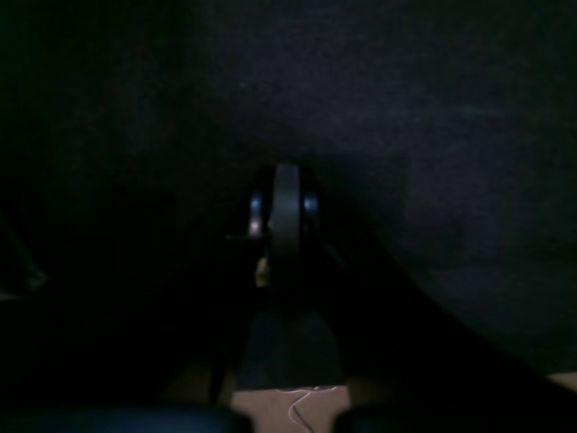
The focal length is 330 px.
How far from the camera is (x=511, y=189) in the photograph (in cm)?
11.3

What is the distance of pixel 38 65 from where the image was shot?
113 mm

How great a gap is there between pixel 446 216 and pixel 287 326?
0.077 metres

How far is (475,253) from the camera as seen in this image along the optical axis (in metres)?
0.122

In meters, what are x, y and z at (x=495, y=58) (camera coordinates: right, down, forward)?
(0.063, -0.048, 0.099)

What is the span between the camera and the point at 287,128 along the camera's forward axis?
0.113 metres

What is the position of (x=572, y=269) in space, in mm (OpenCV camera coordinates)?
(106, 20, 121)

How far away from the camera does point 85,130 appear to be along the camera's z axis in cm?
12.0

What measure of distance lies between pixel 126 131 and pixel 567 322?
0.184 meters

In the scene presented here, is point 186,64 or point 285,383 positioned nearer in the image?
point 186,64

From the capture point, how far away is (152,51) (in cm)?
10.8

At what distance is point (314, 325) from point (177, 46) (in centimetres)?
11.6

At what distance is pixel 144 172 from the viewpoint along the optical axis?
0.404 ft

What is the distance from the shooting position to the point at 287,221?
88mm

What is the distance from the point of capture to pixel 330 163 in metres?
0.116

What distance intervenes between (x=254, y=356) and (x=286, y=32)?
0.129 m

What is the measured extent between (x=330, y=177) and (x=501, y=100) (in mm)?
59

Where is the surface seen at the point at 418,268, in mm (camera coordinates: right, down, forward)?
(50, 20, 126)

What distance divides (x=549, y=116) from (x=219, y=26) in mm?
108
